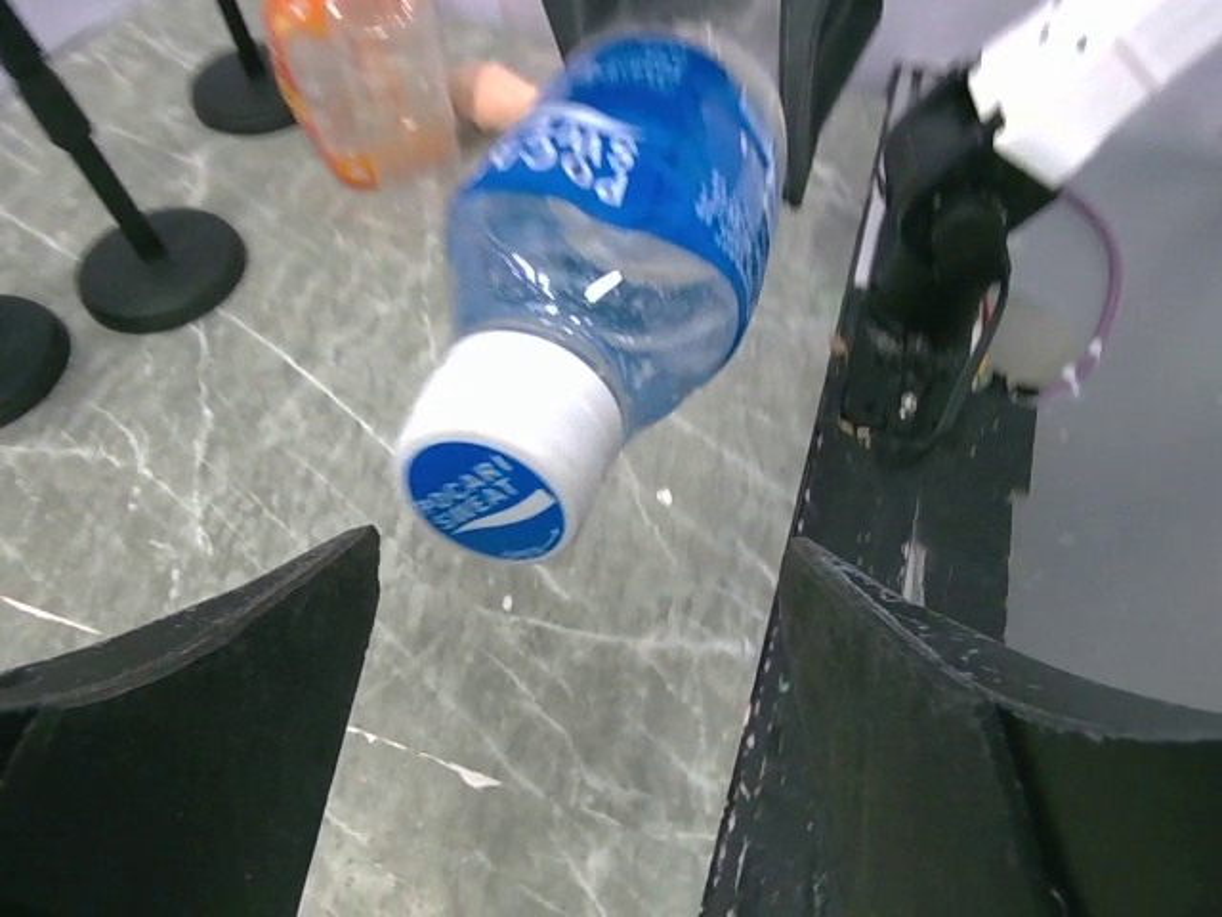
Input: Should I tell someone to clear more table space for the white cap at column 510, row 440 than for the bottle at column 608, row 230?
Output: no
Input: With a close-up lens at one fixed working distance, which of the white cap at column 510, row 440 or the bottle at column 608, row 230 would take less scanning to image completely?
Output: the white cap
Input: If the image is read out row by row starting from the top, is the white cap at column 510, row 440 reached after the bottle at column 608, row 230?
Output: yes
